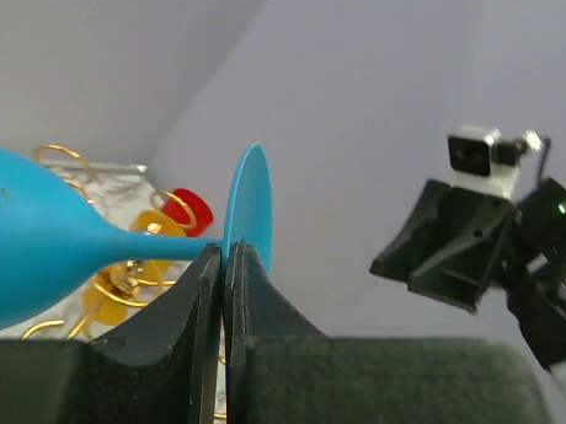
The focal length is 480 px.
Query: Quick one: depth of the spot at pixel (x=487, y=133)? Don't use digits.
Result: four hundred forty-two millimetres
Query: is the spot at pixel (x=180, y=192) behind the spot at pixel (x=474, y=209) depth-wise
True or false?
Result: true
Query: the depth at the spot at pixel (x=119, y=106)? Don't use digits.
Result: nine hundred thirteen millimetres
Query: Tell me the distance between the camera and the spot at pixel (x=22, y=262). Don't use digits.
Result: one hundred sixty millimetres
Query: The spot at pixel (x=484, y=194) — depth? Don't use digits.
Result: four hundred thirty-one millimetres
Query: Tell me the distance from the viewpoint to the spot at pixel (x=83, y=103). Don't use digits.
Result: eight hundred forty-three millimetres
